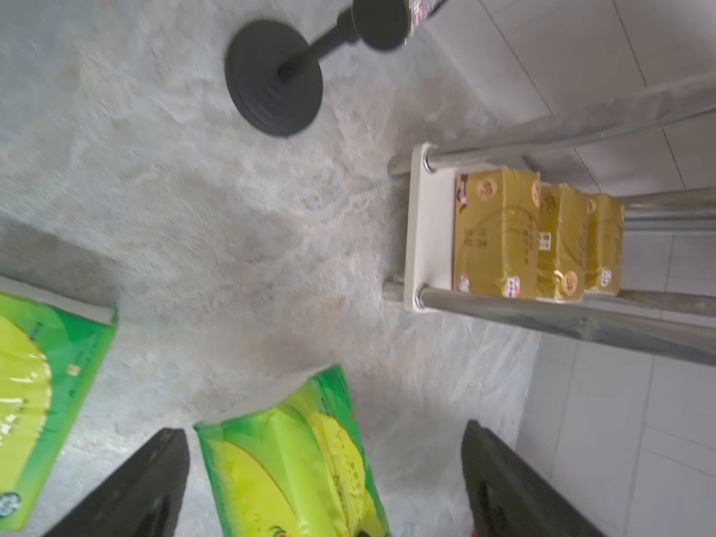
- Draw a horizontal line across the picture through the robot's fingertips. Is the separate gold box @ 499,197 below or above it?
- above
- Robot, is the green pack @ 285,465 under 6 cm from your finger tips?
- no
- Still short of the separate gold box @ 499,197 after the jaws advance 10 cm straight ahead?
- yes
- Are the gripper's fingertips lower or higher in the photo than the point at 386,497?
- higher
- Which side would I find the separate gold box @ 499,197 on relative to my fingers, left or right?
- right
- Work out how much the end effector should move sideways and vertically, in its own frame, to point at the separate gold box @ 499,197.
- 20.4 cm right, 4.6 cm down
